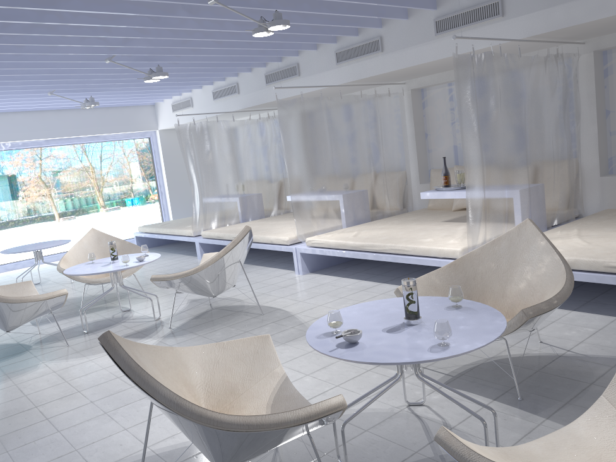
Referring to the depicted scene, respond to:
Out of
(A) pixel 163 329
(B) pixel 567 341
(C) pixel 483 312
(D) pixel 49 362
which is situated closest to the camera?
(C) pixel 483 312

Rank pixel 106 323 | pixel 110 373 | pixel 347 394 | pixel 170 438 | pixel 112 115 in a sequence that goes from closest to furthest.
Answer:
pixel 170 438, pixel 347 394, pixel 110 373, pixel 106 323, pixel 112 115

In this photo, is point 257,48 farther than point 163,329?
Yes

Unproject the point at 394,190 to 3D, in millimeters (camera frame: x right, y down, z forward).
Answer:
(1066, -504, 6923)

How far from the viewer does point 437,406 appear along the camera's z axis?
2729mm

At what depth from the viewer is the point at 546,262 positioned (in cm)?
302

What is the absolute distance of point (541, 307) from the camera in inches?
101

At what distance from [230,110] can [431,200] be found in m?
3.36

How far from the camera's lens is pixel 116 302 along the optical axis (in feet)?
19.0

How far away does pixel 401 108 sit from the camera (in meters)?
6.95

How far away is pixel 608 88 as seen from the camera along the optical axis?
211 inches

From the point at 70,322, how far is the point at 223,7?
3.15 meters

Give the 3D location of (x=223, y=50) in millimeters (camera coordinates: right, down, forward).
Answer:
(-945, -2006, 6214)

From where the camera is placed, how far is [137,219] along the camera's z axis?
38.9 ft

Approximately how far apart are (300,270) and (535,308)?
3.59 meters

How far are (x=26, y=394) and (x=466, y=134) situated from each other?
3514mm

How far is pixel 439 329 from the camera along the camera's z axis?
2.04 metres

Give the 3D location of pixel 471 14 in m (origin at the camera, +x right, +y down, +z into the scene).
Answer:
(1.46, -1.93, 4.98)

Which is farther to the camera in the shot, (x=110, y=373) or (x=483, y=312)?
(x=110, y=373)

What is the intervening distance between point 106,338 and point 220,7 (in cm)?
344

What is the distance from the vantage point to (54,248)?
1084cm

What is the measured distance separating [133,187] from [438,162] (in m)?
7.14
